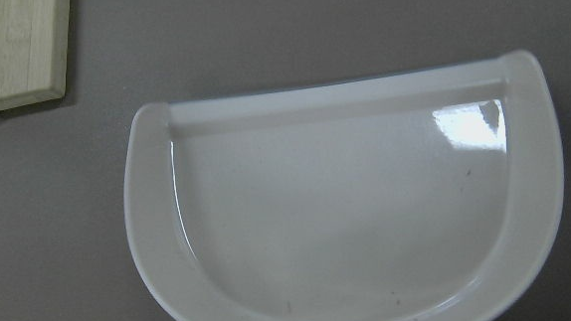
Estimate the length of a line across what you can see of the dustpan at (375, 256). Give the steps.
True size ≈ 21.3 cm
Endpoints: (149, 289), (555, 231)
Size in the image = sqrt((555 - 149)^2 + (289 - 231)^2) = 410 px
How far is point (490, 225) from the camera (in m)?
0.254
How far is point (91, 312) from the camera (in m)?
0.307
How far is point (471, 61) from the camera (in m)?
0.277
